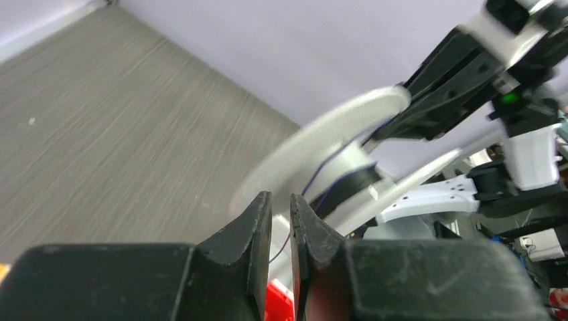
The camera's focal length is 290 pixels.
- Quick one: depth of point (527, 81) in inches? Number only.
= 12.5
- What's the camera's distance to point (278, 230) in inches? Number only.
= 23.0
- Camera-to-point (86, 29) range in inches? Number only.
= 25.1
- In this picture, how far from the camera is point (469, 175) in inches? Number only.
= 22.1
- Is it more than 47 in from the camera to point (207, 200)?
= nope
